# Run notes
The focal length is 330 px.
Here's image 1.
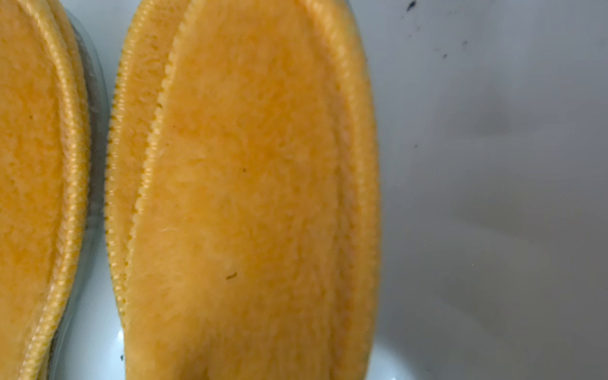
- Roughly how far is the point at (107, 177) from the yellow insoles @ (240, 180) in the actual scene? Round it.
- About 6 centimetres
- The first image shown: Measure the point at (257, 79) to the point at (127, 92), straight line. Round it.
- About 5 centimetres
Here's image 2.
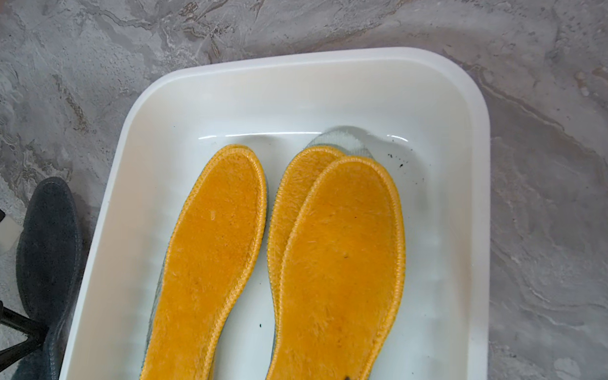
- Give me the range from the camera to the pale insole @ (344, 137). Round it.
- About 27 centimetres
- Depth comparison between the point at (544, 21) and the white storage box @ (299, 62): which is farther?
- The point at (544, 21)
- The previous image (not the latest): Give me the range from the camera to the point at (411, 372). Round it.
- About 11 centimetres
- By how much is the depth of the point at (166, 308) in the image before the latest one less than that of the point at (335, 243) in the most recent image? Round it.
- 15 centimetres
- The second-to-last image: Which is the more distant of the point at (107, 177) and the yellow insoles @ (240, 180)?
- The point at (107, 177)
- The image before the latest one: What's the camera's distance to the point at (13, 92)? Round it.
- About 9 centimetres
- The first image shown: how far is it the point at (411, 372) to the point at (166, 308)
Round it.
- About 8 centimetres
